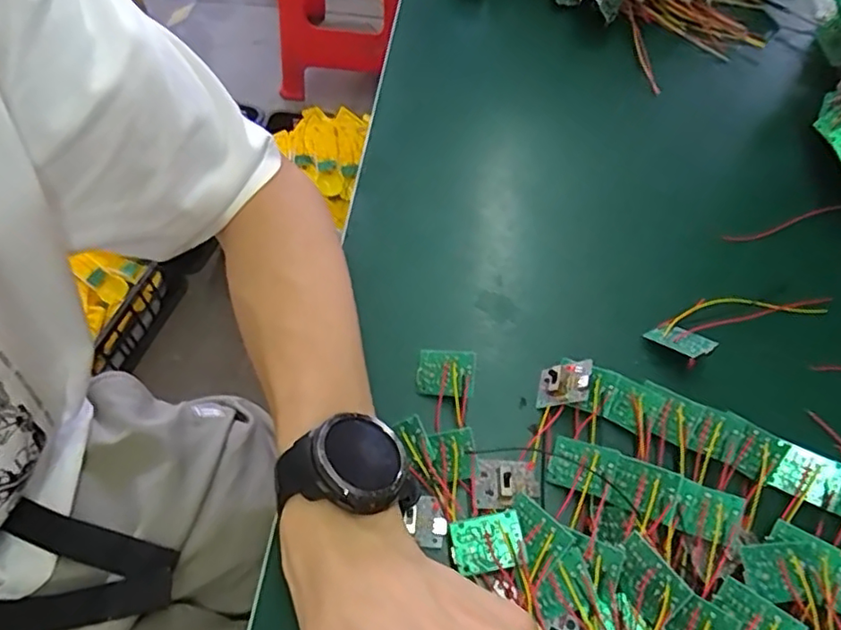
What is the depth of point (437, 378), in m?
0.351
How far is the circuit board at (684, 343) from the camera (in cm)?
36.5
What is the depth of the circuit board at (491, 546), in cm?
30.2
